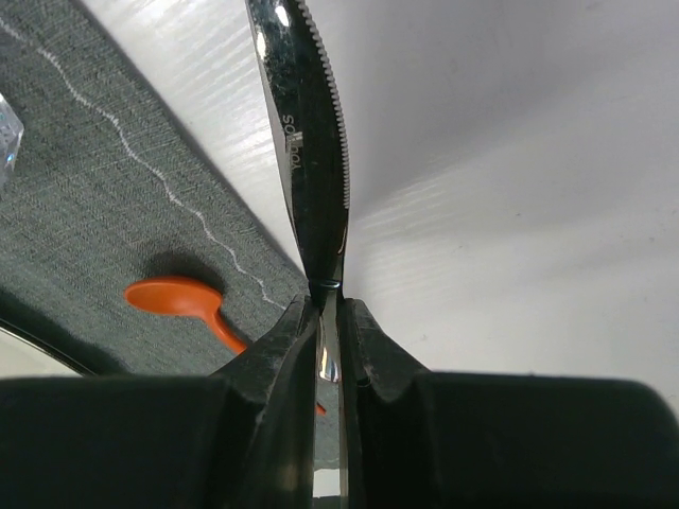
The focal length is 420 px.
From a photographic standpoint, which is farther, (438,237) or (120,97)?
(438,237)

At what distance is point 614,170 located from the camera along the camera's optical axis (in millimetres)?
144

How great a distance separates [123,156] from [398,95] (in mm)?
99

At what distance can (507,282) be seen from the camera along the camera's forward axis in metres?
0.189

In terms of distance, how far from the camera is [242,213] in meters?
0.164

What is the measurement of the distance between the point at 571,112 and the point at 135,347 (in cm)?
24.7

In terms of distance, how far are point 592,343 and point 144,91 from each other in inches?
9.35

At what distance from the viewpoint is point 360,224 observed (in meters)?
0.168

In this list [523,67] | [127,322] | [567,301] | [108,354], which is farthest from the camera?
[108,354]

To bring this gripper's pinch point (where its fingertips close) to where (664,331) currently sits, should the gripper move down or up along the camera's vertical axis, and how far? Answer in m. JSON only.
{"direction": "down", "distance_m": 0.022}

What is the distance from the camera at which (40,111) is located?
0.139m

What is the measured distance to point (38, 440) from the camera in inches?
1.16

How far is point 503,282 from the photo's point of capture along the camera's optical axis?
7.43 inches

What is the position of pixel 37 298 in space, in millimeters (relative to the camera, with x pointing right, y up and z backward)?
(-157, -25, -216)

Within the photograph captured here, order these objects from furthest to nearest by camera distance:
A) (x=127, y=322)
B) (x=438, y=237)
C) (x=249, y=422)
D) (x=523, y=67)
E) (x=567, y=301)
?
(x=127, y=322), (x=567, y=301), (x=438, y=237), (x=523, y=67), (x=249, y=422)

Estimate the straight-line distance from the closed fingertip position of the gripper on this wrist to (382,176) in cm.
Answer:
5.0

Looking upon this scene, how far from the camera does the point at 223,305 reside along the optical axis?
212 millimetres

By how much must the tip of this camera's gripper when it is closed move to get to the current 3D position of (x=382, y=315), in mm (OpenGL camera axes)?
(26, -14, -61)

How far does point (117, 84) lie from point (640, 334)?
10.17 inches

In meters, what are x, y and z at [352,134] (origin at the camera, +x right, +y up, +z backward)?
(0.005, 0.039, -0.139)

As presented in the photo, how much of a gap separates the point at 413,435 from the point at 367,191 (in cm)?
12.4

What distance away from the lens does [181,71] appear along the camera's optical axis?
0.127m

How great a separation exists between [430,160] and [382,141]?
1.9 centimetres

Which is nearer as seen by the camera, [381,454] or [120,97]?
[381,454]

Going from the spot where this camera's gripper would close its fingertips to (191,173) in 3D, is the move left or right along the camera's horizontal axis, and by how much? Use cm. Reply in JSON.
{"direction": "left", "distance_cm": 5.0}

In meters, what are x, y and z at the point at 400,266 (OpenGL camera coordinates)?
(0.028, -0.007, -0.185)

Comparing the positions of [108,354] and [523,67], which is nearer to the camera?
[523,67]
